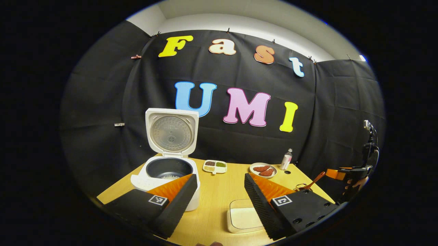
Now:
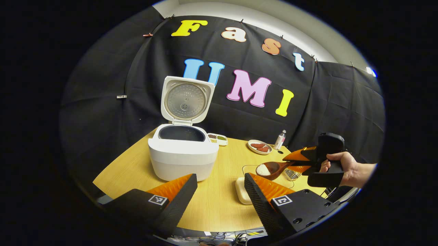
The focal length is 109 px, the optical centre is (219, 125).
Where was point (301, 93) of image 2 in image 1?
[305, 103]
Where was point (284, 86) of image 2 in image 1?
[286, 98]
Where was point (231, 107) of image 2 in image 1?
[229, 131]
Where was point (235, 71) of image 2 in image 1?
[229, 90]
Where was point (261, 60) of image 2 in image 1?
[256, 73]
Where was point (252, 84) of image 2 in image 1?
[249, 102]
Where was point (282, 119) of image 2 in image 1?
[288, 135]
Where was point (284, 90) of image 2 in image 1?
[286, 103]
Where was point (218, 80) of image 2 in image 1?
[212, 103]
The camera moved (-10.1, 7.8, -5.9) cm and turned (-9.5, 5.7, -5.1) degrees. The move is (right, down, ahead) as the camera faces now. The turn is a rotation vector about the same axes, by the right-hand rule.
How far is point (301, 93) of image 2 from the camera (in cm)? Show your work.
Match in image 1: (305, 103)
Lens distortion: too large to triangulate
Depth by eye ≈ 86.3 cm
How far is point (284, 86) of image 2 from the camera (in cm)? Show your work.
Match in image 1: (286, 98)
Lens distortion: too large to triangulate
Depth by eye ≈ 83.0 cm
